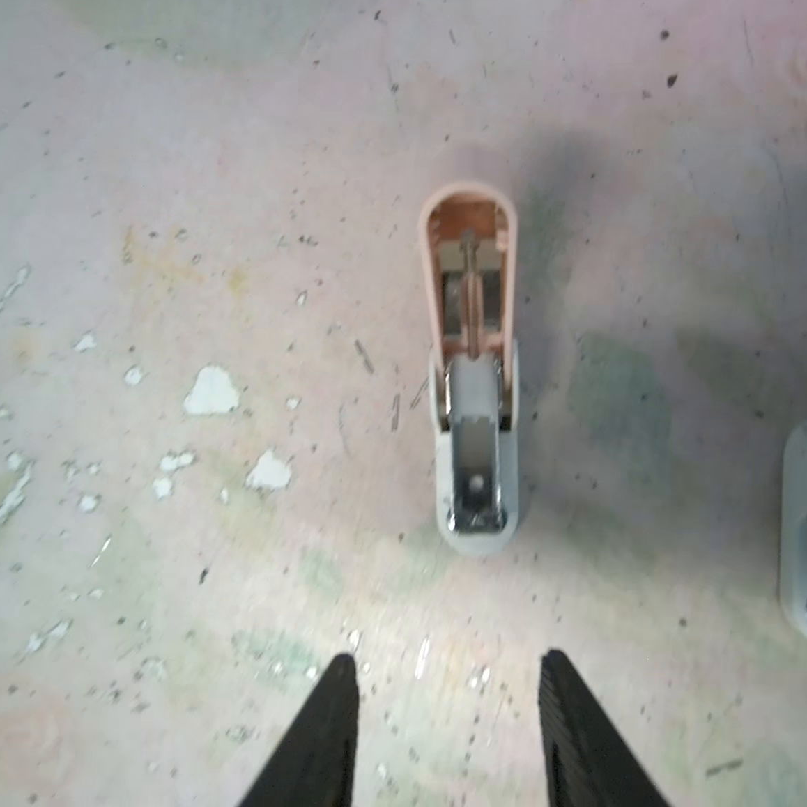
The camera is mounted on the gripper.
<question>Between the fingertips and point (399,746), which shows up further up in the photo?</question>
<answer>the fingertips</answer>
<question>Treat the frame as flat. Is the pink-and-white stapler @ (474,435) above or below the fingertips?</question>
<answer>above</answer>
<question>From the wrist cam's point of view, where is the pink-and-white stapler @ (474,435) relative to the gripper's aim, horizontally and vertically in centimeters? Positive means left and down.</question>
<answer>[-1.2, -1.2]</answer>
